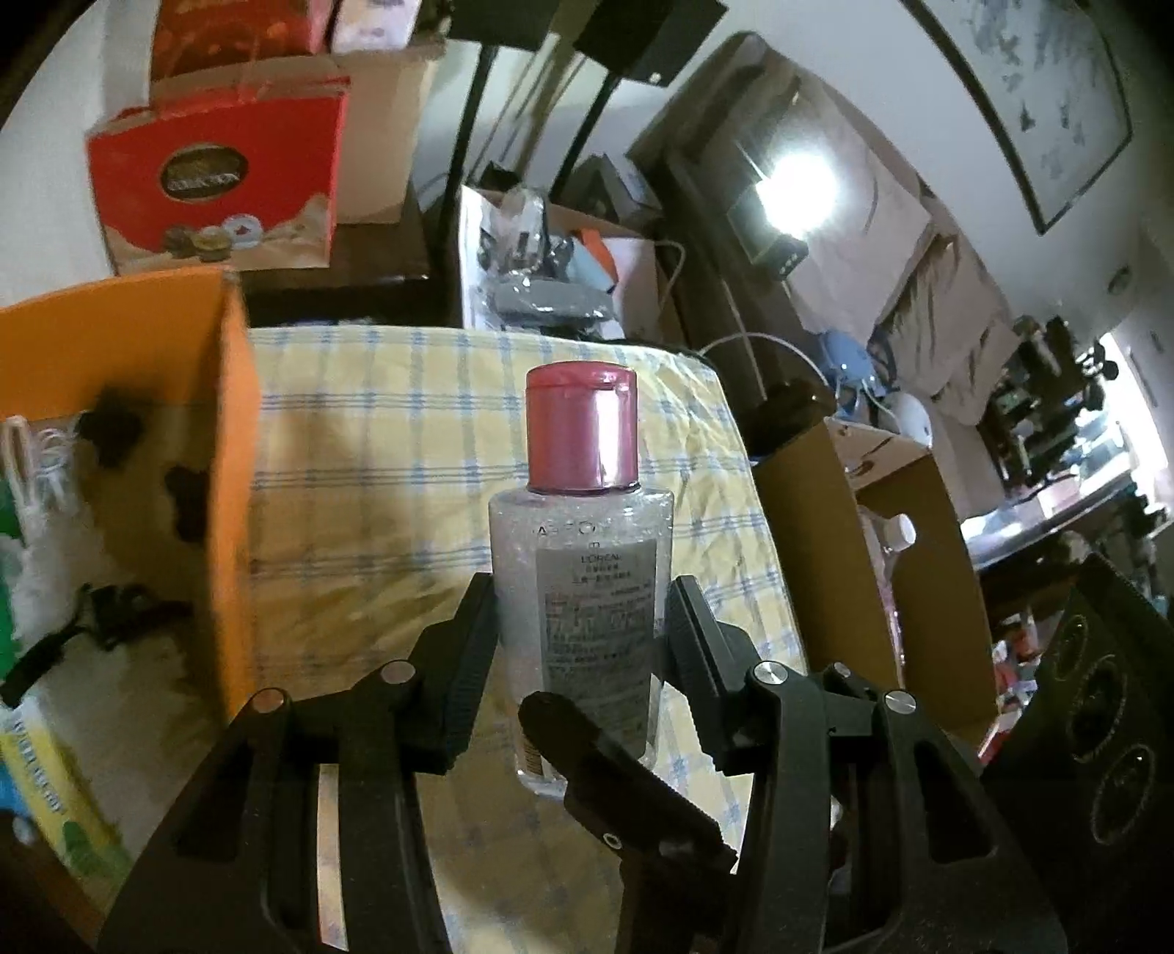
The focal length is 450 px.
Q1. The pink cap width?
A1. 27 mm.

Q2. What is the distance between the cardboard box at (813, 481) and the plastic bottle at (580, 541), measured point to point?
A2. 288 mm.

Q3. Let me know the depth of the plastic bottle at (580, 541).
A3. 98 mm.

